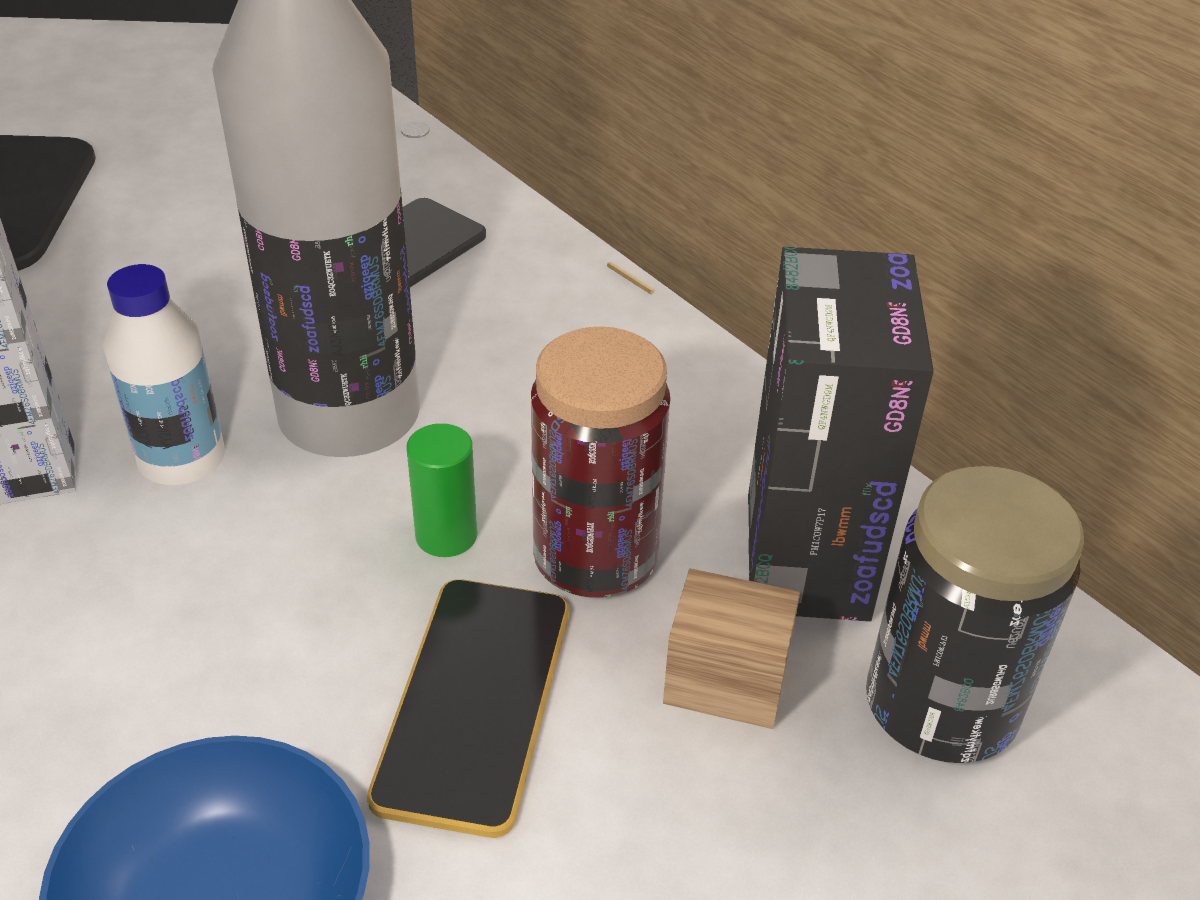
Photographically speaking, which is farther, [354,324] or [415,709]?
[354,324]

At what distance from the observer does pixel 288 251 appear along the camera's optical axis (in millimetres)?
714

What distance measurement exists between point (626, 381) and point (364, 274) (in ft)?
0.562

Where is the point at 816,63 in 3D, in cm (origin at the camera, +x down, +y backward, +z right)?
(-32.5, -114.5, 18.2)

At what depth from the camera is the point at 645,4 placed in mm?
1290

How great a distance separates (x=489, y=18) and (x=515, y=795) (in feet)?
3.580

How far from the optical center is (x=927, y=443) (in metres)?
1.235

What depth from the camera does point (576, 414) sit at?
647mm

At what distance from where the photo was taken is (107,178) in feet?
3.380

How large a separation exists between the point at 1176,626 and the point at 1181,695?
42.5 cm

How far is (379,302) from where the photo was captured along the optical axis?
752 mm

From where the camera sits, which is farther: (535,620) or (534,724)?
(535,620)

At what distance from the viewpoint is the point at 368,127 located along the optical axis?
0.682 meters

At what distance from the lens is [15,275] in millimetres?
717

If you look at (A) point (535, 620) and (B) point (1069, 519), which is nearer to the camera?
(B) point (1069, 519)

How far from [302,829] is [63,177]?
0.603 metres

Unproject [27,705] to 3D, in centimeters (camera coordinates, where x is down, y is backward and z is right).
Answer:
(12.7, -67.8, -28.5)
